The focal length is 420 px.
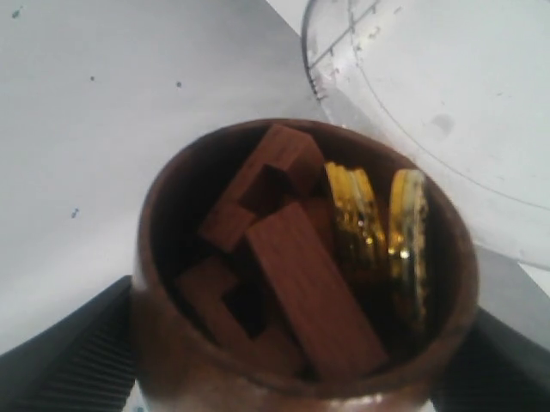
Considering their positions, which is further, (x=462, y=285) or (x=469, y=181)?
(x=469, y=181)

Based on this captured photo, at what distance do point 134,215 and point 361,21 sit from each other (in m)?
0.42

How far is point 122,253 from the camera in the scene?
0.48m

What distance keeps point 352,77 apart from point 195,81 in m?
0.42

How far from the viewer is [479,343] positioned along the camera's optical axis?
0.09 m

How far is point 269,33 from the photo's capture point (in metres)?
0.55

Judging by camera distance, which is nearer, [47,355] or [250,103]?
[47,355]

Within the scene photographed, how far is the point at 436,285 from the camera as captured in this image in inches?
3.62

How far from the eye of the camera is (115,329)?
97mm

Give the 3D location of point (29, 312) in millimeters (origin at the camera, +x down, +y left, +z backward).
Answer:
(130, 254, -444)

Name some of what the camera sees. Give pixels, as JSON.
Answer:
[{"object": "brown cup", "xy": [150, 258]}]

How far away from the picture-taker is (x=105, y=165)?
47.9 centimetres

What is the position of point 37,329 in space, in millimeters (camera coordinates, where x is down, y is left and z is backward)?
(148, 246, -445)

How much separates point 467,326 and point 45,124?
484 millimetres

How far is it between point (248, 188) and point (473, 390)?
0.208 feet

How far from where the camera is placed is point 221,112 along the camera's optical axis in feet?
1.72

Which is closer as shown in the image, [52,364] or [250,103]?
[52,364]

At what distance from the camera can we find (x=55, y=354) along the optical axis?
0.250 feet
